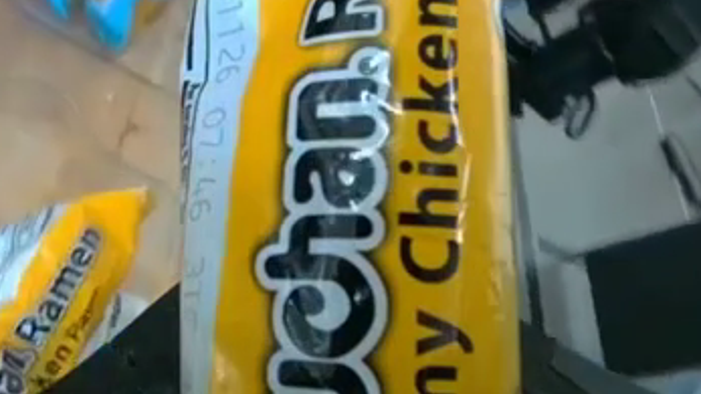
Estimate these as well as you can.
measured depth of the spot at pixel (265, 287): 6.3 centimetres.
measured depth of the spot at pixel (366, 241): 6.2 centimetres.
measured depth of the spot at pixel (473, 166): 6.5 centimetres.
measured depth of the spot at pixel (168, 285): 31.9 centimetres.
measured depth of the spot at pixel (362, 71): 6.5 centimetres.
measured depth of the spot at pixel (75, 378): 6.4 centimetres.
